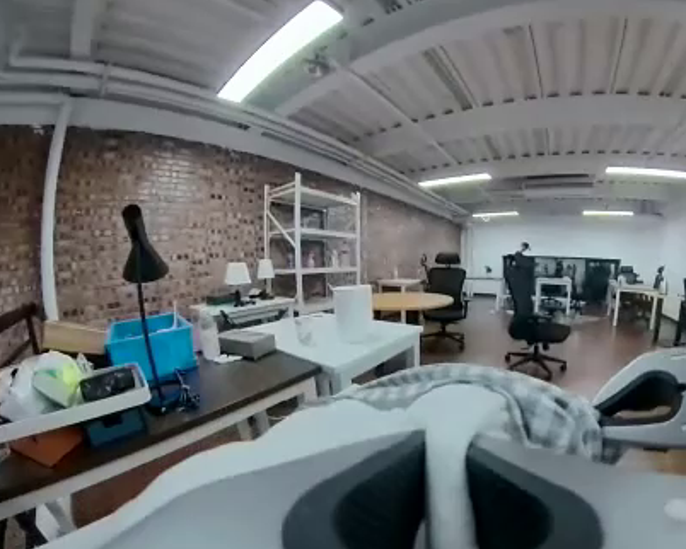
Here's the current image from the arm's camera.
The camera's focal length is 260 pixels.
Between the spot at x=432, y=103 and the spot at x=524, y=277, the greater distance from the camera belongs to the spot at x=432, y=103.
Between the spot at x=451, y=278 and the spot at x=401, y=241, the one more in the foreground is the spot at x=451, y=278.
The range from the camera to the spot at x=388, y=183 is 4.71 m.
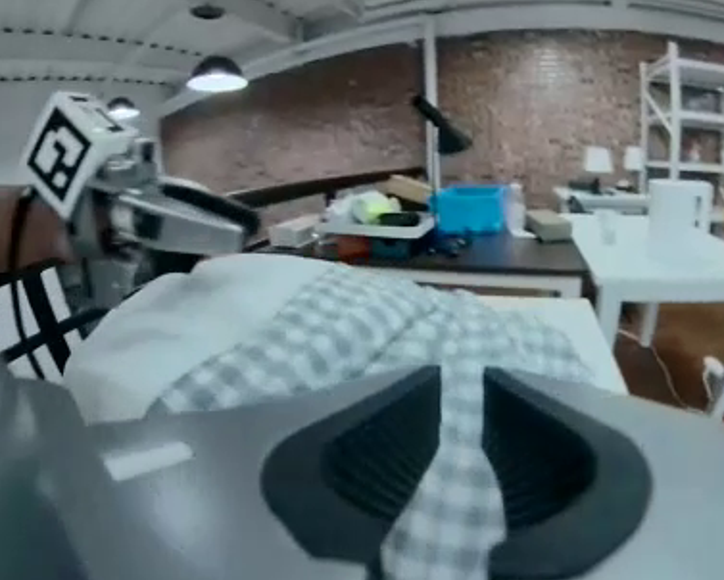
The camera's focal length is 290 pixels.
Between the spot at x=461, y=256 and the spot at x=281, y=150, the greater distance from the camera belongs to the spot at x=281, y=150.
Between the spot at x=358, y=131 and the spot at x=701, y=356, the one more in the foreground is the spot at x=701, y=356.
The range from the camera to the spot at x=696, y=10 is 0.63 m.
